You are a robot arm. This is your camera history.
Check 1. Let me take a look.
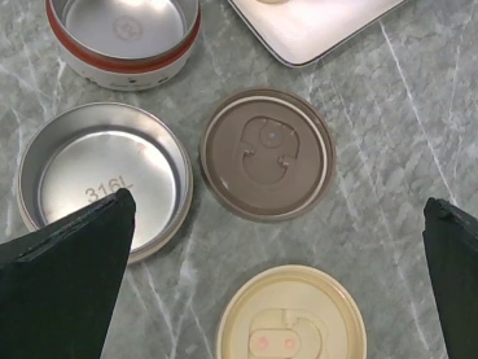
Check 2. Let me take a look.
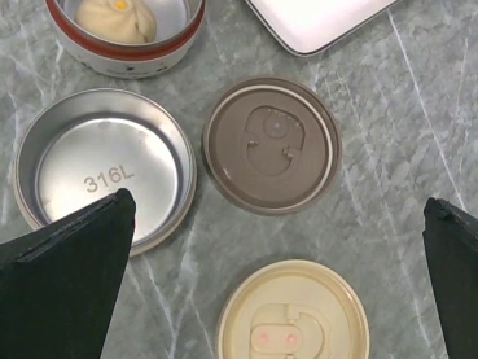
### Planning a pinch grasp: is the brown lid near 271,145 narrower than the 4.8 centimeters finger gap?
no

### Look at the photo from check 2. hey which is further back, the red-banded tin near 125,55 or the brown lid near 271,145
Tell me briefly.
It's the brown lid.

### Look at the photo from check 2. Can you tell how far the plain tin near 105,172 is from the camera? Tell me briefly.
That's 37.2 centimeters.

